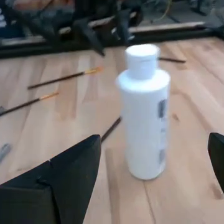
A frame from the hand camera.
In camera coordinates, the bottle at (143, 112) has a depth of 19.0 cm.
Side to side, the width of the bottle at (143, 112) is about 4.6 cm.
